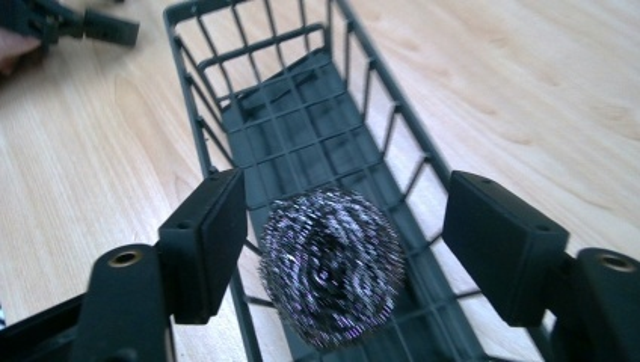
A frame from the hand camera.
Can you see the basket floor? yep
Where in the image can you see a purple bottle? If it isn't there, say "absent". absent
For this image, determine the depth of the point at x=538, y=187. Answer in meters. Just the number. 0.224
